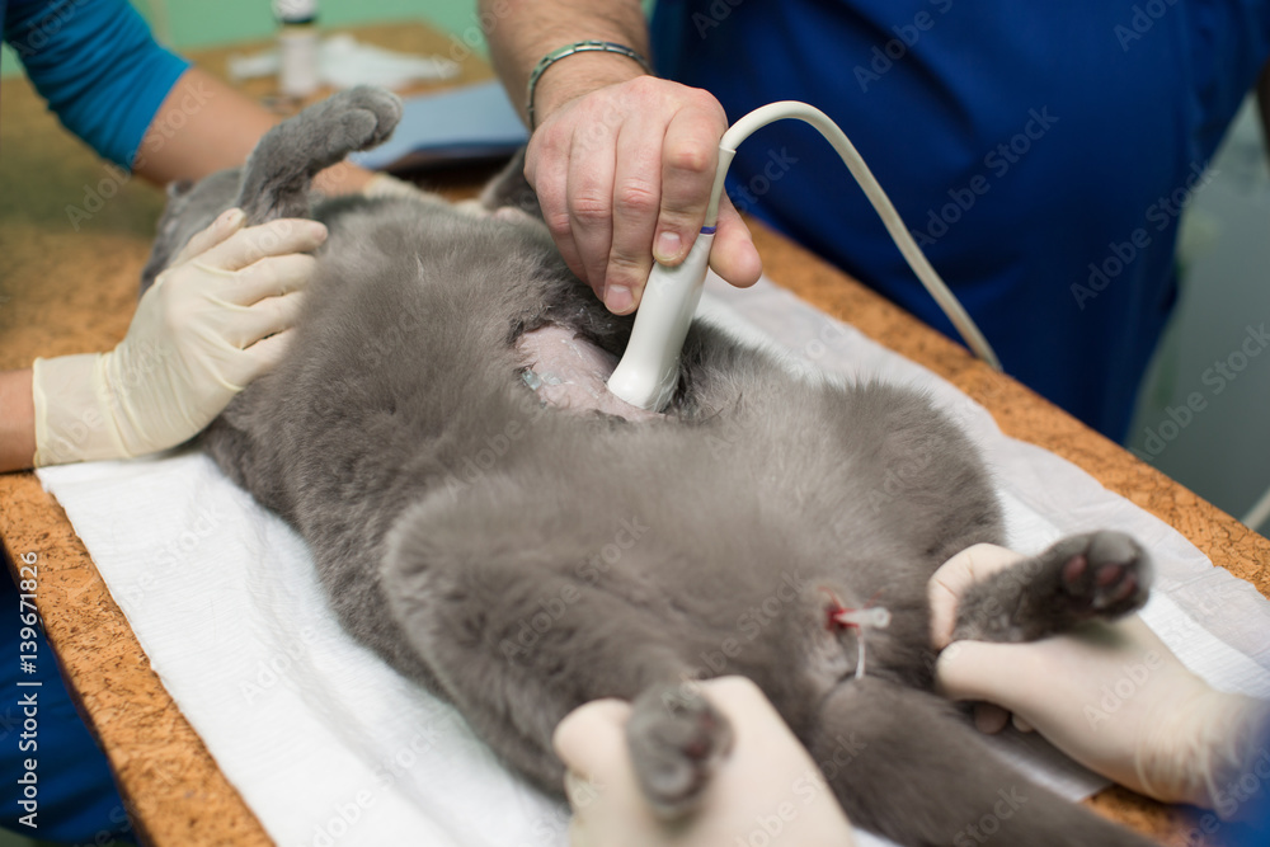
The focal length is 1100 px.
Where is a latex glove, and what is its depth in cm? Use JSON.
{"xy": [179, 344], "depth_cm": 48.3}
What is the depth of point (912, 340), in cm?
60.5
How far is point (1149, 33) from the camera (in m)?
0.570
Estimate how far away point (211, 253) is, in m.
0.505
